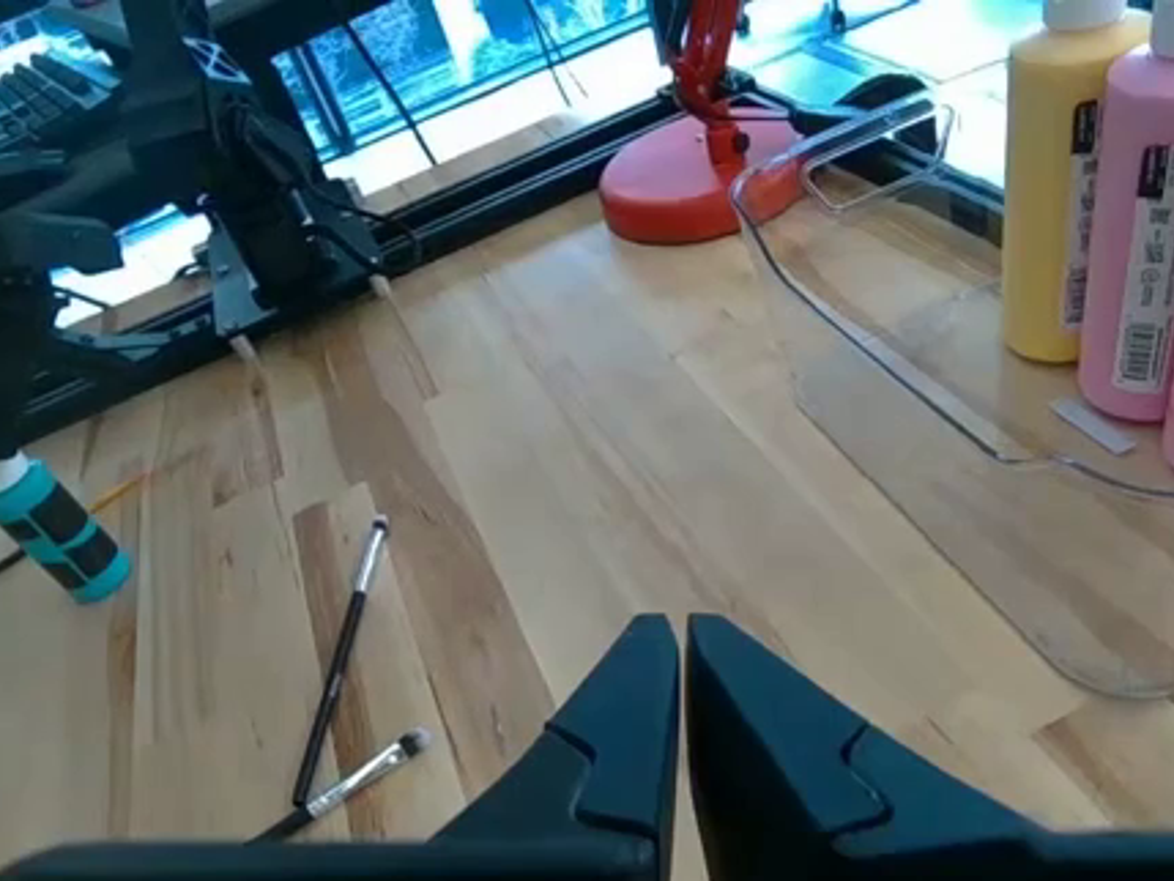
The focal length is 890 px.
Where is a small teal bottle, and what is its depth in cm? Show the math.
Pixel: (25, 502)
Edge pixels: (14, 538), (64, 491)
Size in the image = √((64 − 14)² + (538 − 491)²) = 69 px
True size ≈ 3.2 cm
Distance from the camera = focal length × true size / size in the image = 890 × 3.2 / 69 = 41.3 cm
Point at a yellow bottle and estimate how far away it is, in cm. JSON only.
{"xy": [1060, 58], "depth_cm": 31.4}
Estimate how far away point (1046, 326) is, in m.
0.389
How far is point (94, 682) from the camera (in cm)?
42.3
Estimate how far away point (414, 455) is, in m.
0.486
